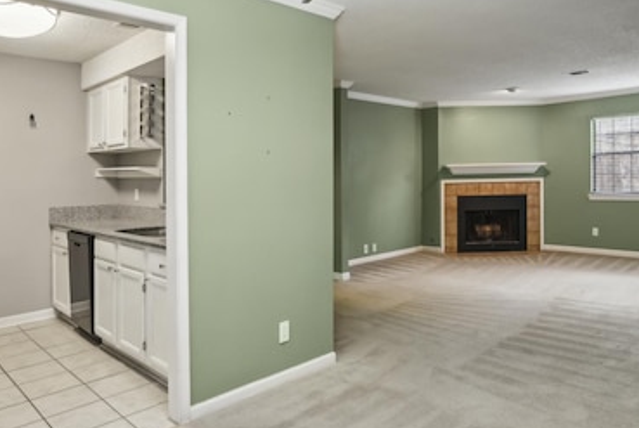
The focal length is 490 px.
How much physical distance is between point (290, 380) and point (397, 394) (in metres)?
0.70

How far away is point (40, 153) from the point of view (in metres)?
4.73

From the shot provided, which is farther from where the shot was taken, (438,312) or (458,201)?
(458,201)

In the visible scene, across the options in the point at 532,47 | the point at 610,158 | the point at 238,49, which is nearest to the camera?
the point at 238,49

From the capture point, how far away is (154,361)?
10.6ft

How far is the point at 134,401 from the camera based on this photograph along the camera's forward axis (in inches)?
122

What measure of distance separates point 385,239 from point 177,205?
5593 millimetres

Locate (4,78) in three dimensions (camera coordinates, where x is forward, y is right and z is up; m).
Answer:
(4.46, -2.92, 1.27)

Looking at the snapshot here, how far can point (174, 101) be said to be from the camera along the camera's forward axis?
8.63 feet

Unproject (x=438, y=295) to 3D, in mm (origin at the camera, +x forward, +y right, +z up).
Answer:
(5573, 1351, -895)

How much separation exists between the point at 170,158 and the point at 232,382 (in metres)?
1.38

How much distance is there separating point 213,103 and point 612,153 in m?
7.17

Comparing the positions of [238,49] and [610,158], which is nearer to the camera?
[238,49]

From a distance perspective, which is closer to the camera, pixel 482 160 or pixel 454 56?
pixel 454 56

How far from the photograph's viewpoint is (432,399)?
3.04 meters

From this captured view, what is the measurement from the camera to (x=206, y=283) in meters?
2.85

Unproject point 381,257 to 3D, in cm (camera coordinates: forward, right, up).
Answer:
(786, 100, -66)

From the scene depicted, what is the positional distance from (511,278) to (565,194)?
8.69ft

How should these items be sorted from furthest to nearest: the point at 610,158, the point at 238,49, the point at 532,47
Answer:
1. the point at 610,158
2. the point at 532,47
3. the point at 238,49

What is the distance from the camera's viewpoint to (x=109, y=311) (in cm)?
378

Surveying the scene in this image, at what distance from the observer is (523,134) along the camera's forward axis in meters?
8.31

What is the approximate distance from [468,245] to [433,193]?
1.06 m

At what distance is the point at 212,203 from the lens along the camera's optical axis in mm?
2846
